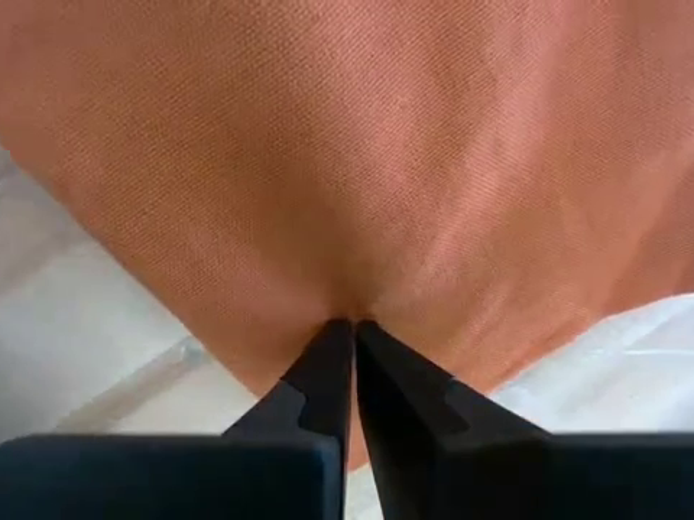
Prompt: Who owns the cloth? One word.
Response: Unknown

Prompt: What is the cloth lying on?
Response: The cloth is on a whitish surface that looks like it has clear plastic on it.

Prompt: Give an estimate of the distance between the spot at column 603, row 405 and the spot at column 182, row 214. (Unit: centimetres) Number only.
Response: 14.8

Prompt: Need depth of the point located at column 398, row 161 from the camera. (Unit: centimetres) Number only.
Response: 9.7

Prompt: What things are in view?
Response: An orange-brown cloth, a whitish surface beneath it, and the black fingers of a gripper are in view.

Prompt: Estimate, in the real 3D scene, the distance from the point located at column 398, row 161 to the spot at column 603, row 104. (Unit: centimetres) Number only.
Response: 5.0

